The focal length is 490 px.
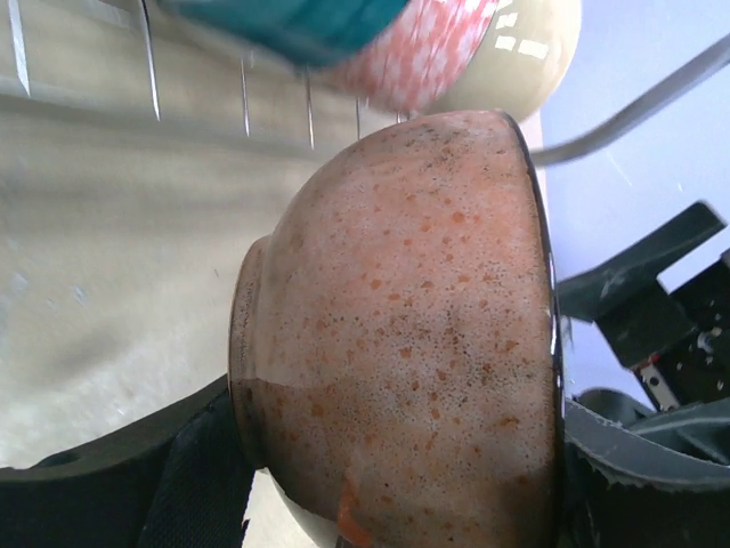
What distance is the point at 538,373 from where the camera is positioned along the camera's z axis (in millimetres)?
79

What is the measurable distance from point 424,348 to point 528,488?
29 millimetres

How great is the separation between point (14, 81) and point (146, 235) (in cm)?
7.0

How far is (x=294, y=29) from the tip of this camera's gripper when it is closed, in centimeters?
10.3

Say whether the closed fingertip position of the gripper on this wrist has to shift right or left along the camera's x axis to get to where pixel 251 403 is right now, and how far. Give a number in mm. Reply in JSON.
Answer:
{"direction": "left", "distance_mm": 29}

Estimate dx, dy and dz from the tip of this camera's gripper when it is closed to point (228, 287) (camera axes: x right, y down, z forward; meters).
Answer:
(-0.074, -0.020, 0.107)

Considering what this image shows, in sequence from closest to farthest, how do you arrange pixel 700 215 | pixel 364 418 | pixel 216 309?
pixel 364 418
pixel 216 309
pixel 700 215

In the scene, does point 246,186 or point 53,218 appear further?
point 246,186

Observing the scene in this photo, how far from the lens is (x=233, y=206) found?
25.7 cm

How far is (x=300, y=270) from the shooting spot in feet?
0.33

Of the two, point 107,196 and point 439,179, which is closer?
point 439,179

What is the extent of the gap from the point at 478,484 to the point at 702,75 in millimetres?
273

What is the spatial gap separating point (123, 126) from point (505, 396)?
0.653 ft

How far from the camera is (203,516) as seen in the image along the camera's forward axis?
9.3 cm

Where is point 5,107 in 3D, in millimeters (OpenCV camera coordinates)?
(-124, -57, 180)

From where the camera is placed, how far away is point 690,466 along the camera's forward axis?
6.2 centimetres

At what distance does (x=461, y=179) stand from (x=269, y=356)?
52 mm

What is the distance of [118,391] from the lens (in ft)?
0.69

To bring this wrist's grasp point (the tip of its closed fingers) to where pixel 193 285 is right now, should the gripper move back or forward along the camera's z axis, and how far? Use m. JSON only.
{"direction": "forward", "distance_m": 0.091}

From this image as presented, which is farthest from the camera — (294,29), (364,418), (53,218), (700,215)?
(700,215)

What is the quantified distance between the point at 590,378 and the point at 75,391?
0.76 metres

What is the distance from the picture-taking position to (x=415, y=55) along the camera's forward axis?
0.19m

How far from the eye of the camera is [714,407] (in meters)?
0.22

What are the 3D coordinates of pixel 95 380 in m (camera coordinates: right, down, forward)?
(-0.107, 0.043, 0.204)

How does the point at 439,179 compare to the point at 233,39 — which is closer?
the point at 439,179

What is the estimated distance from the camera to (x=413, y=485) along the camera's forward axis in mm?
84

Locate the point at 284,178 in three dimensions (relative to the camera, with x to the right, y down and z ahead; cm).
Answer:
(-4.5, -5.4, 28.5)
